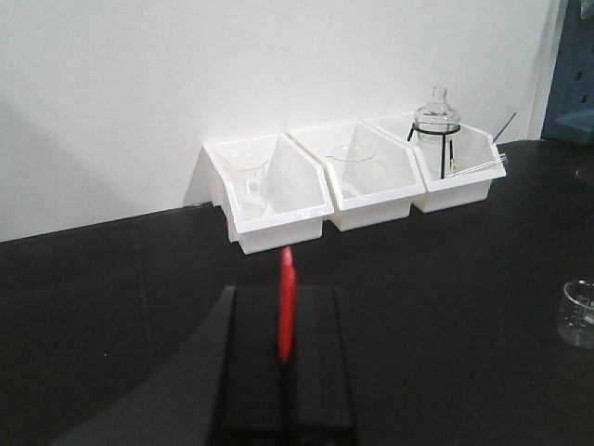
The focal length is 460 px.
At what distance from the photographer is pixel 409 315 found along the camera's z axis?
559 mm

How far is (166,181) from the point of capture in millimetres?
822

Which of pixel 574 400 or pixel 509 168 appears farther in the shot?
pixel 509 168

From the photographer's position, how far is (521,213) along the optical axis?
77.1 cm

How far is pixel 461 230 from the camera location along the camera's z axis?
730mm

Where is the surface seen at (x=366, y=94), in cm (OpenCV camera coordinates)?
(15.6, -21.1, 89.2)

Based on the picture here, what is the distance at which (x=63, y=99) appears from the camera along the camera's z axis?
71.2 centimetres

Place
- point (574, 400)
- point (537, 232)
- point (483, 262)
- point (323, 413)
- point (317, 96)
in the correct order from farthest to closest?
point (317, 96), point (537, 232), point (483, 262), point (574, 400), point (323, 413)

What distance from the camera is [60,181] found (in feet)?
2.488

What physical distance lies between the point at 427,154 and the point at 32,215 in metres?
0.678

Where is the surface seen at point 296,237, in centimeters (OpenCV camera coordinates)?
(1.7, 5.3, 70.7)

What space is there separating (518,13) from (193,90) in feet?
2.222

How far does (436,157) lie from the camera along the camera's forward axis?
793 mm

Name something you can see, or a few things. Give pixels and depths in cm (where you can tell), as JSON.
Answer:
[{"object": "small beaker", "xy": [580, 313]}, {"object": "red spoon", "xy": [286, 311], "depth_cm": 10.1}]

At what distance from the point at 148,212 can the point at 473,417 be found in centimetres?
61.1

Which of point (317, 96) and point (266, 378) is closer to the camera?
point (266, 378)

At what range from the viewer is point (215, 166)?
72.6 cm

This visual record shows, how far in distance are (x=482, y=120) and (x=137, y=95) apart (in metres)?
0.727
